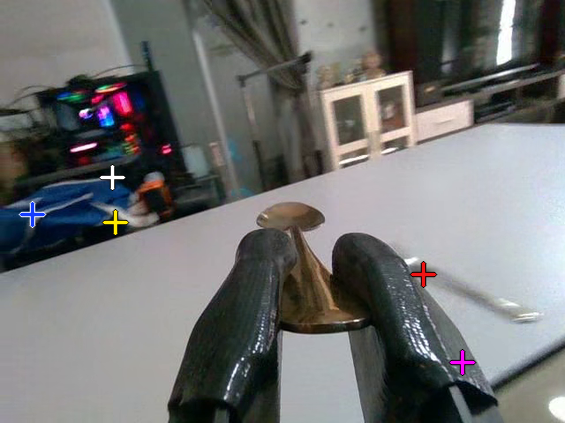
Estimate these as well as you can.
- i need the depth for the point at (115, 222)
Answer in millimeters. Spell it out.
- Eight hundred seventy-five millimetres.
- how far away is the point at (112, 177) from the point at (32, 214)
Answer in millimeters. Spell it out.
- Two hundred two millimetres.
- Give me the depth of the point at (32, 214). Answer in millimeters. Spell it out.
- Eight hundred seven millimetres.
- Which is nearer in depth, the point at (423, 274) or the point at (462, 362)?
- The point at (462, 362).
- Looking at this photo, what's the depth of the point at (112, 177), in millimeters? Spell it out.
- Nine hundred forty-one millimetres.
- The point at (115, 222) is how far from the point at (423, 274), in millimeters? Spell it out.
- Seven hundred thirty-eight millimetres.
